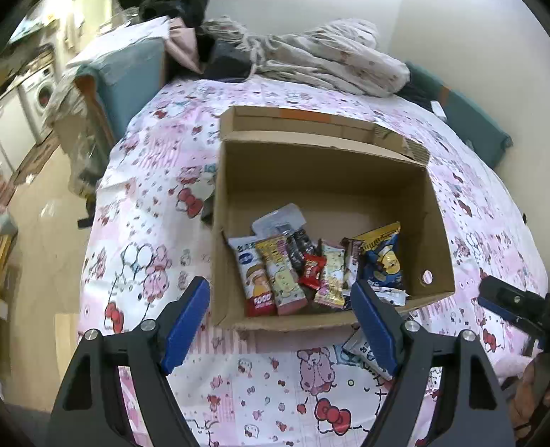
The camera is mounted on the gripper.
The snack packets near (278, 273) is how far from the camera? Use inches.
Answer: 9.9 in
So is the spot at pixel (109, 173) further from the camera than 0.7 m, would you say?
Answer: No
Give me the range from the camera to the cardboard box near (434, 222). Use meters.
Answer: 0.242 m
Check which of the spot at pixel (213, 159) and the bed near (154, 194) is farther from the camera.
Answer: The spot at pixel (213, 159)
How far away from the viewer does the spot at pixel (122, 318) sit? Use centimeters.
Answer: 21.1 cm
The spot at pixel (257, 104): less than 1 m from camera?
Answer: Yes
